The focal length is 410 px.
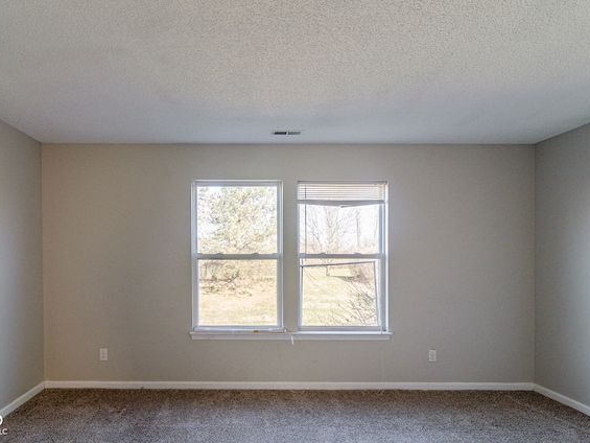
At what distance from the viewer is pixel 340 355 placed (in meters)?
4.13

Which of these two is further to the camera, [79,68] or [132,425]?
[132,425]

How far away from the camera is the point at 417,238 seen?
4180 millimetres

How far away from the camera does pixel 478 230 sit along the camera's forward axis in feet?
13.7

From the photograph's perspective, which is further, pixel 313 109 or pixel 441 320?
pixel 441 320

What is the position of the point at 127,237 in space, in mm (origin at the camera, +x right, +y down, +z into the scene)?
(-1667, 161, 4127)

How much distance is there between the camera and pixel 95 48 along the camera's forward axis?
6.81 ft

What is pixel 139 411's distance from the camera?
140 inches

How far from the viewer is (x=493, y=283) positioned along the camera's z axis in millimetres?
4164

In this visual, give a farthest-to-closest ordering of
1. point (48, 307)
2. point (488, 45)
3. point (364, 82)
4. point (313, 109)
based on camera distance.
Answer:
point (48, 307) → point (313, 109) → point (364, 82) → point (488, 45)

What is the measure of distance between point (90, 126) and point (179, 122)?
0.80 metres

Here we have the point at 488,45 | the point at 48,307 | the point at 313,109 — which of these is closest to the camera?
the point at 488,45

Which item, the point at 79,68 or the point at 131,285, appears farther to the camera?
the point at 131,285

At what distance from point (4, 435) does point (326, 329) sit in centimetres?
278

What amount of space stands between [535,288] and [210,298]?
3267 millimetres

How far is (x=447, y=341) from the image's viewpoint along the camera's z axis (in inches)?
163

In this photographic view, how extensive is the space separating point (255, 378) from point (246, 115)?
255 cm

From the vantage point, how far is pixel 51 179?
4101mm

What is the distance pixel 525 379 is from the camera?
4141 millimetres

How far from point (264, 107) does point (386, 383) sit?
2.91 metres

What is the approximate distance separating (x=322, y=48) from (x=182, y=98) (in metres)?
1.17

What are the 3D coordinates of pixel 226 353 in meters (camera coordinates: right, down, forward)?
(-0.68, 1.31, 4.11)

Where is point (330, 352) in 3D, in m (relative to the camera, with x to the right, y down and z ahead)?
(0.35, 1.31, 4.13)
